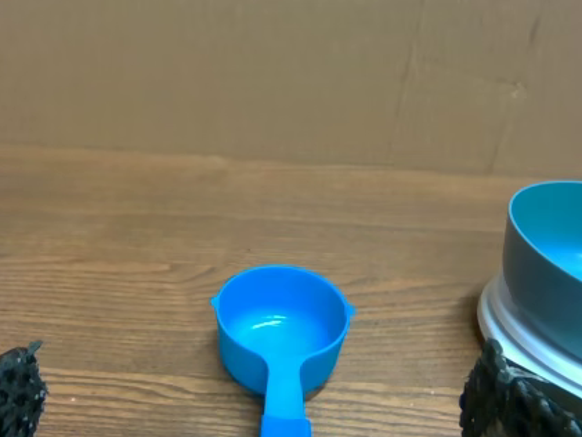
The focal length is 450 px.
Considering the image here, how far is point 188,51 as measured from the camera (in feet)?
1.766

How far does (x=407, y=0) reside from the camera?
524 mm

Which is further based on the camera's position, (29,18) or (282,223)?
(29,18)

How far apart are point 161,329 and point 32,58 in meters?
0.415

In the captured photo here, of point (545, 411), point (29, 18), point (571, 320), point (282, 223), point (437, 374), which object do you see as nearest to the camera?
point (545, 411)

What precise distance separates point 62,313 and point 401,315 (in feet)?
0.861

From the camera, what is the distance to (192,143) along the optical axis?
0.595m

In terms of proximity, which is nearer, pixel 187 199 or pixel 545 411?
pixel 545 411

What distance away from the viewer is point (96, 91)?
1.827 feet

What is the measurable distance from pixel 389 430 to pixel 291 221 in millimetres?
244

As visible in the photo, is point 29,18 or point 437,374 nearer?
point 437,374

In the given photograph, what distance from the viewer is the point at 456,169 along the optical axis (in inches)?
24.90

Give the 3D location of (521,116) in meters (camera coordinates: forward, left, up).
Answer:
(0.600, -0.299, 0.132)

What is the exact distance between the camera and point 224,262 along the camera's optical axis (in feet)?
1.327

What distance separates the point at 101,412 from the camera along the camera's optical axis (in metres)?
0.262

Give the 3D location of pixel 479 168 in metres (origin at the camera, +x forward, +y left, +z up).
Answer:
(0.632, -0.257, 0.070)

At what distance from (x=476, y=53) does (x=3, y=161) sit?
1.974 feet

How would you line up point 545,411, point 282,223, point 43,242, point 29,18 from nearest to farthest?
1. point 545,411
2. point 43,242
3. point 282,223
4. point 29,18

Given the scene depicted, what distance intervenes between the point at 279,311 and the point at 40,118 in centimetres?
44.9

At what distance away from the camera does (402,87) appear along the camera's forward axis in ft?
1.881

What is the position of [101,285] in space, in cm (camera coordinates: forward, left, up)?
(36.0, 15.6, -5.5)

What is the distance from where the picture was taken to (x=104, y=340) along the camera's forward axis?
0.310 m

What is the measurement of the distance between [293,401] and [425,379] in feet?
0.405
